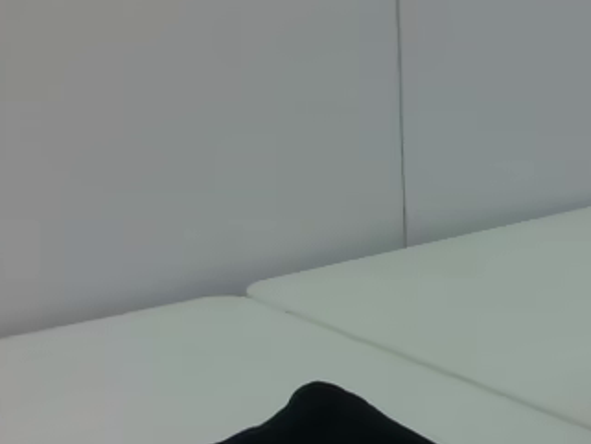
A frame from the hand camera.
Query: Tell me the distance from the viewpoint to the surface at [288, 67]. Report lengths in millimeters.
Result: 886 mm
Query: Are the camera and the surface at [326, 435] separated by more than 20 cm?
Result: yes
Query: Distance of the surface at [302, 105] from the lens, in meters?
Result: 0.899 m
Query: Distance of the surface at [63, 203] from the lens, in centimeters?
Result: 81.1 cm
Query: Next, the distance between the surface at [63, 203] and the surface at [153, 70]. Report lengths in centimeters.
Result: 11.6 cm
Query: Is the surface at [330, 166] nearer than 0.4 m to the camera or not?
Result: no
